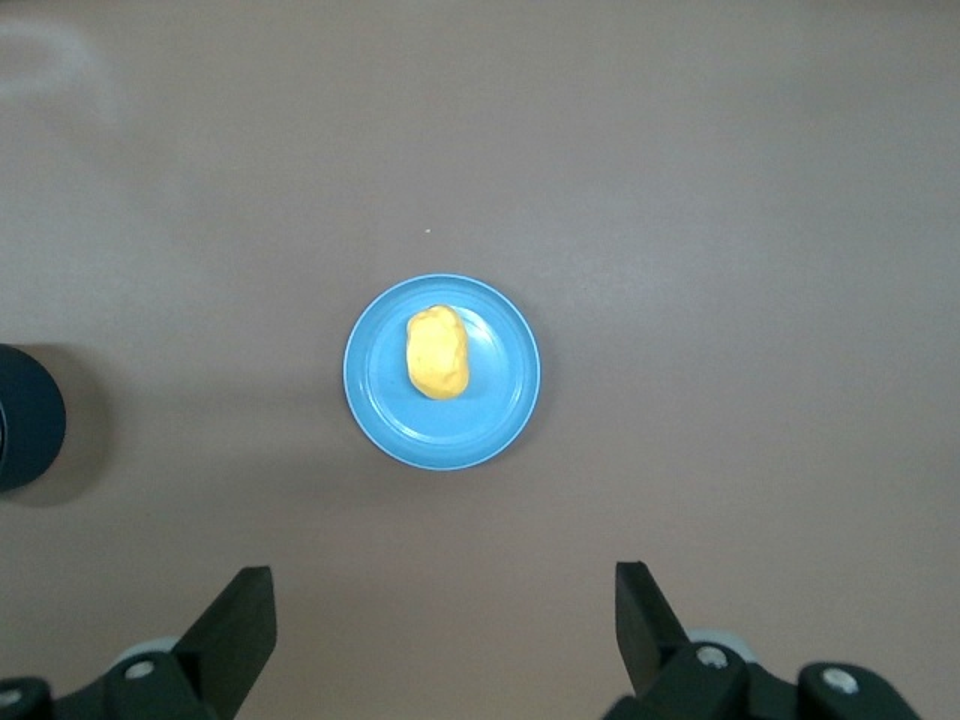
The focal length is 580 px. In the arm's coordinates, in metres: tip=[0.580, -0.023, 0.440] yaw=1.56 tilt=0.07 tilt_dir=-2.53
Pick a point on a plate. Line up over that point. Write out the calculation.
Plate: pixel (503, 398)
Going straight down, the gripper lands at: (487, 396)
Gap right in the picture ~ 0.016 m
Gap up in the picture ~ -0.002 m
Picture right, in the arm's axes = (cos(yaw), sin(yaw)) = (cos(1.56), sin(1.56)) = (0.011, 1.000)
Picture up, in the arm's axes = (-sin(yaw), cos(yaw)) = (-1.000, 0.011)
Move = gap right * picture right + gap up * picture up = 0.016 * (0.011, 1.000) + (-0.002) * (-1.000, 0.011) = (0.002, 0.016) m
Goal = tip + move = (0.580, -0.023) + (0.002, 0.016) = (0.582, -0.007) m
Length of the move = sqrt(0.002**2 + 0.016**2) = 0.016 m
Lined up before moving (within 0.02 m)? 0.016 < 0.02, so yes
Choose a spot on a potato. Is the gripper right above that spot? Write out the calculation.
Potato: pixel (437, 353)
Going straight down, the gripper lands at: (487, 396)
Gap right in the picture ~ -0.047 m
Gap up in the picture ~ 0.047 m
Picture right, in the arm's axes = (cos(yaw), sin(yaw)) = (cos(1.56), sin(1.56)) = (0.011, 1.000)
Picture up, in the arm's axes = (-sin(yaw), cos(yaw)) = (-1.000, 0.011)
Move = gap right * picture right + gap up * picture up = -0.047 * (0.011, 1.000) + 0.047 * (-1.000, 0.011) = (-0.048, -0.046) m
Goal = tip + move = (0.580, -0.023) + (-0.048, -0.046) = (0.532, -0.069) m
Length of the move = sqrt((-0.048)**2 + (-0.046)**2) = 0.066 m
Lined up (within 0.02 m)? 0.066 >= 0.02, so no
